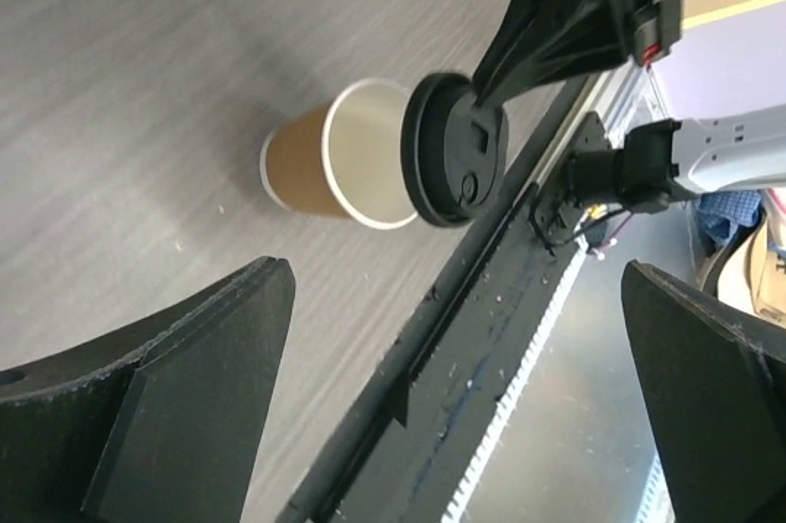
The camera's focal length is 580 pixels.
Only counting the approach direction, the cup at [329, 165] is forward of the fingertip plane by 13.2 cm.
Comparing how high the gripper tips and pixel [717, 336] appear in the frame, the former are higher.
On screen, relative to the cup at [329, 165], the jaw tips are lower.
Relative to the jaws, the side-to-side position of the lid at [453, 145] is 0.3 cm to the left.
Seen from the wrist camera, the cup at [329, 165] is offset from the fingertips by 7.1 cm to the left.
